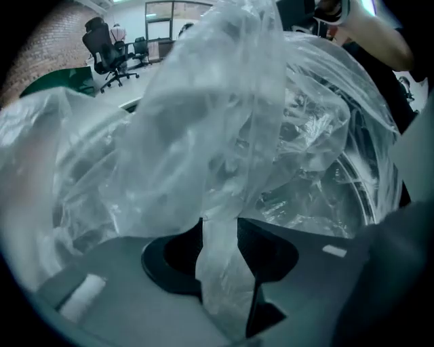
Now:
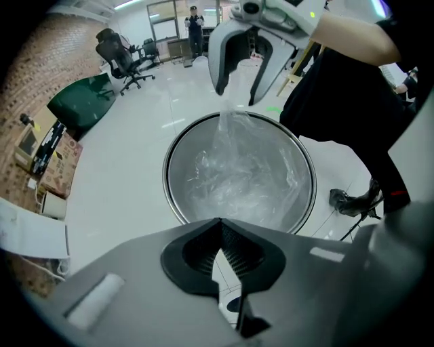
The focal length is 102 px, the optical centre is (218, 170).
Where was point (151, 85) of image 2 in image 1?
[134, 85]
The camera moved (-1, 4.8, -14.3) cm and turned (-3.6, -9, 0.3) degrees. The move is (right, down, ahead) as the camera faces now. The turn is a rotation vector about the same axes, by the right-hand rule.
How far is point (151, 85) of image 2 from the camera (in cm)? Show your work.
Same point in image 1: (134, 85)
Lens distortion: too large to triangulate
Depth ≈ 114.5 cm
